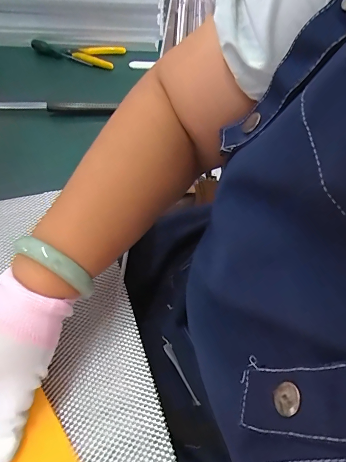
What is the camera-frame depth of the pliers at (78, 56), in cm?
68.9
